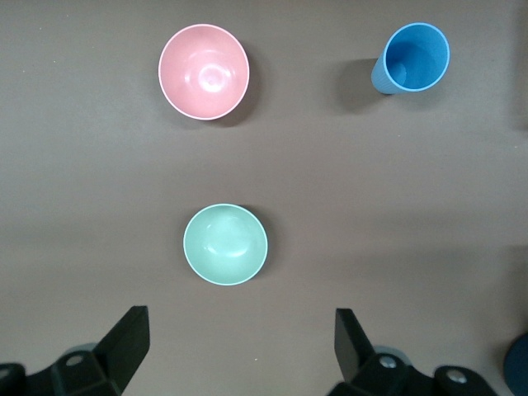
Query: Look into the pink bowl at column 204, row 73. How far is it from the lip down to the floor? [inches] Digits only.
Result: 1.5
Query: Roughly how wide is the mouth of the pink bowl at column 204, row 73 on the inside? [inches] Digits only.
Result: 5.0
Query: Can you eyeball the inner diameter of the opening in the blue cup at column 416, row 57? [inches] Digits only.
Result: 3.0
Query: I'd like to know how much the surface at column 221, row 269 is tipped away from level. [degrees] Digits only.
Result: 50
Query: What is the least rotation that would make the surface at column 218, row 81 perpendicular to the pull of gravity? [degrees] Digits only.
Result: 3
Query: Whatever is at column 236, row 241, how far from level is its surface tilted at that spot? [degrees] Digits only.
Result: 2
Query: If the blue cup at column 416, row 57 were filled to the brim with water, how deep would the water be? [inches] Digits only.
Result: 4.1
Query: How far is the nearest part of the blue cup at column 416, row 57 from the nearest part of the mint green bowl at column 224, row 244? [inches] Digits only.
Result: 10.6
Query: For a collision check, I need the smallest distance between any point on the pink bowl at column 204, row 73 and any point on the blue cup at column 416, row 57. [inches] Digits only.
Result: 7.1
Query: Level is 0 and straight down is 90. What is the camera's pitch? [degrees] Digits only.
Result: 81
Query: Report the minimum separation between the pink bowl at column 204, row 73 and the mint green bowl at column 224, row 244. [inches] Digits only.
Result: 5.3
